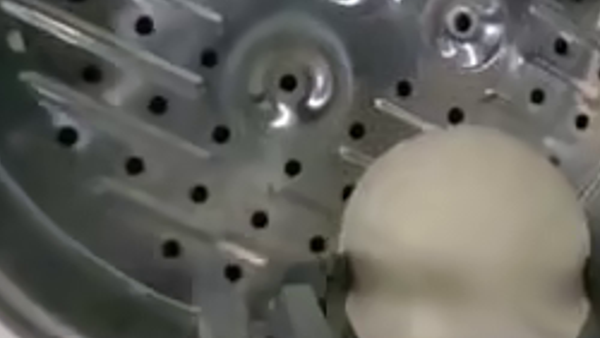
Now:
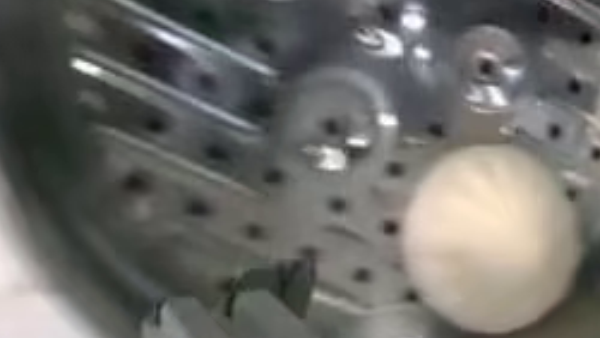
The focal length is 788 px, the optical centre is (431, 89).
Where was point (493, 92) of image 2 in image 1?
[469, 50]
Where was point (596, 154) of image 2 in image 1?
[582, 122]
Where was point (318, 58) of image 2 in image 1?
[273, 5]
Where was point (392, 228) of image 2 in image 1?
[350, 194]
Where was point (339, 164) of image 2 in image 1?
[295, 123]
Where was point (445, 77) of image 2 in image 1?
[417, 32]
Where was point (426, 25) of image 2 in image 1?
out of view
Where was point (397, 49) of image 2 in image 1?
out of view
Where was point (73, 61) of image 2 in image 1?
out of view
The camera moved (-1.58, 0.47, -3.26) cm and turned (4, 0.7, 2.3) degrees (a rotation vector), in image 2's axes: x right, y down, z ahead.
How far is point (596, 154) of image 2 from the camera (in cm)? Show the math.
In image 1: (582, 122)
Lens distortion: small
With the camera's turn undone = (582, 122) rotated by (-4, -0.7, -2.3) degrees = (575, 171)
Shift in x = 575 - 596 = -21 px
Pixels from centre = 575 - 431 = 144 px
Depth = (focal length * move right - pixels from centre * move ahead) / shift = (788 * (-1.58) - 144 * (-3.26)) / (-21) = (-1245.04 - (-469.44)) / (-21) = -775.6 / (-21) = 36.9 cm
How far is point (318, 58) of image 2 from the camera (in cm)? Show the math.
In image 1: (273, 5)
Lens distortion: small
With the camera's turn undone = (273, 5) rotated by (-4, -0.7, -2.3) degrees = (262, 67)
Shift in x = 262 - 318 = -56 px
Pixels from centre = 262 - 431 = -169 px
Depth = (focal length * move right - pixels from centre * move ahead) / shift = (788 * (-1.58) - (-169) * (-3.26)) / (-56) = (-1245.04 - 550.94) / (-56) = -1795.98 / (-56) = 32.1 cm
